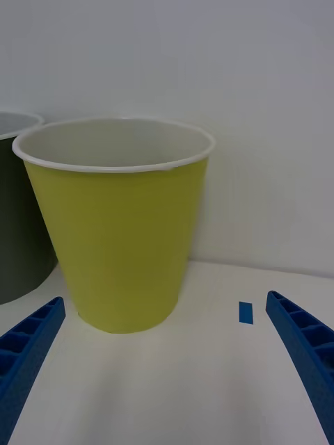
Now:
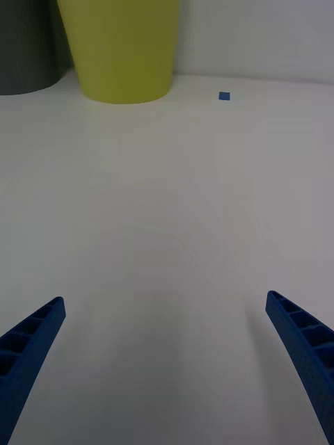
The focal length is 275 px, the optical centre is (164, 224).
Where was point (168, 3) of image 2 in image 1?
[180, 245]
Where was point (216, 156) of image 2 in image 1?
out of view
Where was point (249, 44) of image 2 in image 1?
[272, 239]
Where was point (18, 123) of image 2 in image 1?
out of view
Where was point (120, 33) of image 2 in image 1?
[119, 281]
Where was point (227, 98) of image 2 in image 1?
[250, 318]
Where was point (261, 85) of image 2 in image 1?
[288, 285]
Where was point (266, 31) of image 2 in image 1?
[291, 230]
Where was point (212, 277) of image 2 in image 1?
out of view
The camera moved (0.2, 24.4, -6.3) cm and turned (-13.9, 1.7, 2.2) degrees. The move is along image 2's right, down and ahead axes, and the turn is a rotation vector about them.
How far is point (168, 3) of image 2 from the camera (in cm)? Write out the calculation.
Match in image 1: (180, 245)
Lens distortion: too large to triangulate
Estimated depth ≈ 35.9 cm
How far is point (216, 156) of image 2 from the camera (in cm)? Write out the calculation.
Match in image 1: out of view, so can't triangulate
Estimated depth ≈ 32.4 cm
